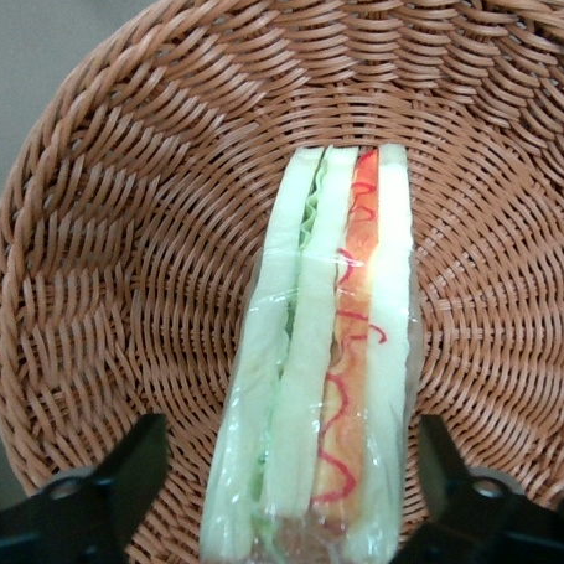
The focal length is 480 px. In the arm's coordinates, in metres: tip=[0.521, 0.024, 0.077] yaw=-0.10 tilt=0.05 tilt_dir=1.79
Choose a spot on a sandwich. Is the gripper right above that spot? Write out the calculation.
Sandwich: pixel (326, 367)
Going straight down, the gripper lands at: (296, 426)
Gap right in the picture ~ 0.011 m
Gap up in the picture ~ 0.028 m
Picture right, in the arm's axes = (cos(yaw), sin(yaw)) = (cos(-0.10), sin(-0.10)) = (0.995, -0.100)
Picture up, in the arm's axes = (-sin(yaw), cos(yaw)) = (0.100, 0.995)
Move = gap right * picture right + gap up * picture up = 0.011 * (0.995, -0.100) + 0.028 * (0.100, 0.995) = (0.014, 0.027) m
New position = tip + move = (0.521, 0.024) + (0.014, 0.027) = (0.535, 0.051) m
Distance to move = sqrt(0.014**2 + 0.027**2) = 0.030 m
Lined up (within 0.02 m)? 0.030 >= 0.02, so no
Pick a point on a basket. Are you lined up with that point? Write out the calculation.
Basket: pixel (550, 217)
Going straight down, the gripper lands at: (296, 426)
Gap right in the picture ~ 0.110 m
Gap up in the picture ~ 0.069 m
Picture right, in the arm's axes = (cos(yaw), sin(yaw)) = (cos(-0.10), sin(-0.10)) = (0.995, -0.100)
Picture up, in the arm's axes = (-sin(yaw), cos(yaw)) = (0.100, 0.995)
Move = gap right * picture right + gap up * picture up = 0.110 * (0.995, -0.100) + 0.069 * (0.100, 0.995) = (0.116, 0.058) m
New position = tip + move = (0.521, 0.024) + (0.116, 0.058) = (0.637, 0.082) m
Distance to move = sqrt(0.116**2 + 0.058**2) = 0.130 m
Lined up (within 0.02 m)? 0.130 >= 0.02, so no
